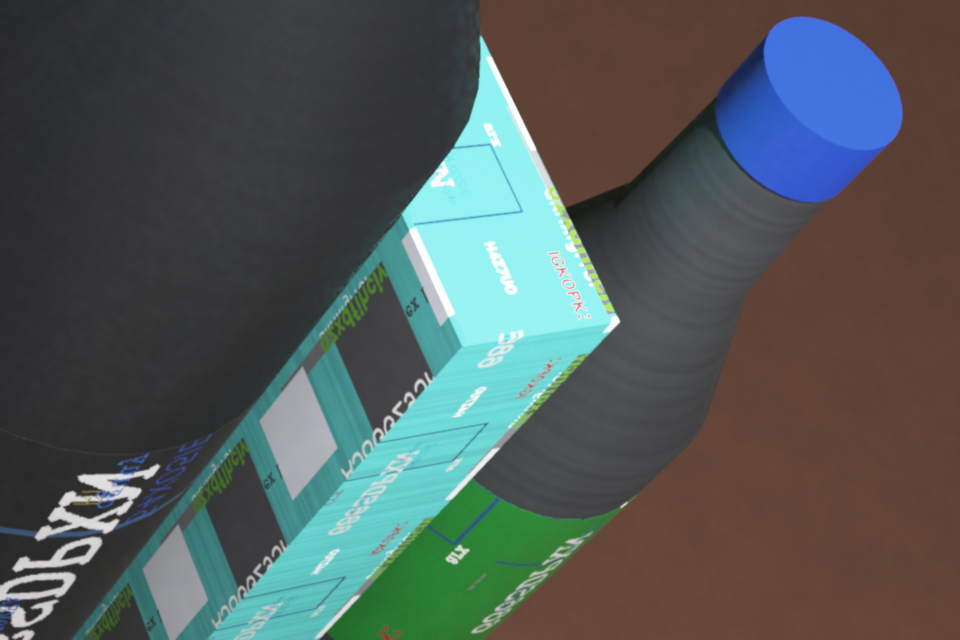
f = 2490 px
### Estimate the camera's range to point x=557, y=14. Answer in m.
2.187m.

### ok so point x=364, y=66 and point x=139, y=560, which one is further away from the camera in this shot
Point x=139, y=560.

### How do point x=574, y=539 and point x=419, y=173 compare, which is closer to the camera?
Point x=419, y=173.

